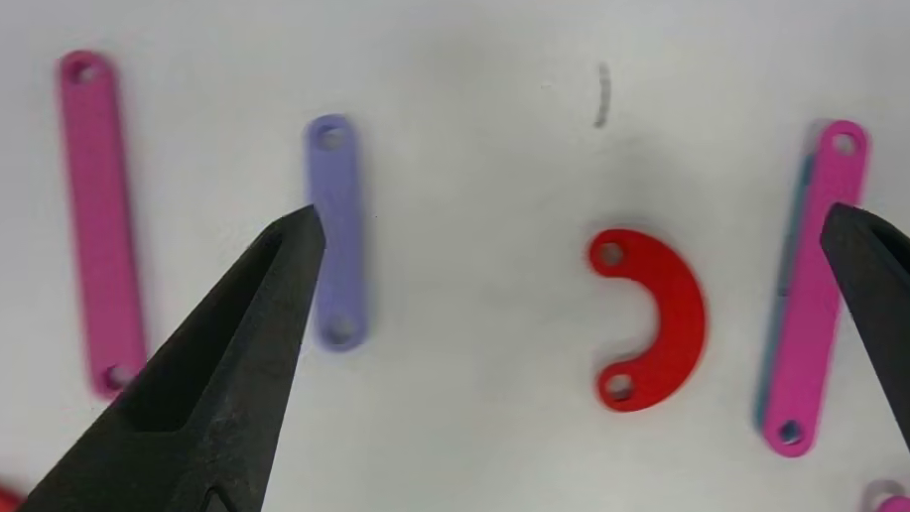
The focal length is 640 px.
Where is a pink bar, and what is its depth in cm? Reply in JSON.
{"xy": [87, 76], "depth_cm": 24.2}
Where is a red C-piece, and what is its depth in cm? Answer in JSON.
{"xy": [630, 255], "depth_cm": 24.6}
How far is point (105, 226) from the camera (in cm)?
23.4
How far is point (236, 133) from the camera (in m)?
0.248
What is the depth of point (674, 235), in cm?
25.4
